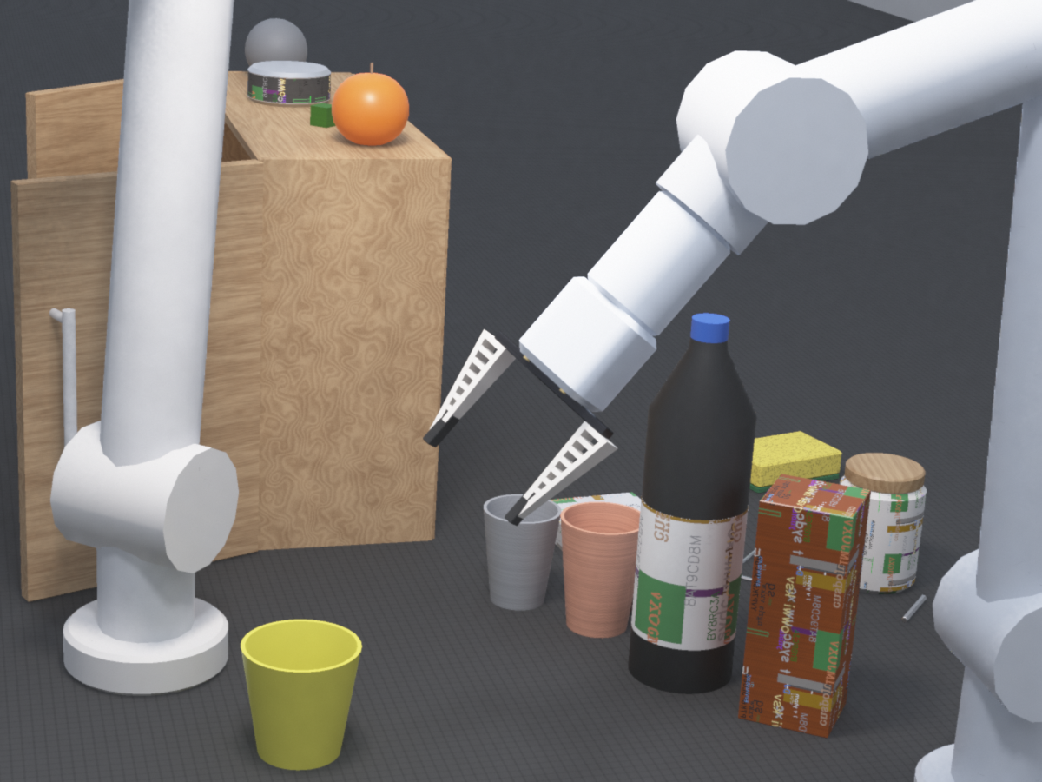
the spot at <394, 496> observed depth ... 6 ft
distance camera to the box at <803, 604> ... 5 ft
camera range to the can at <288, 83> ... 7 ft
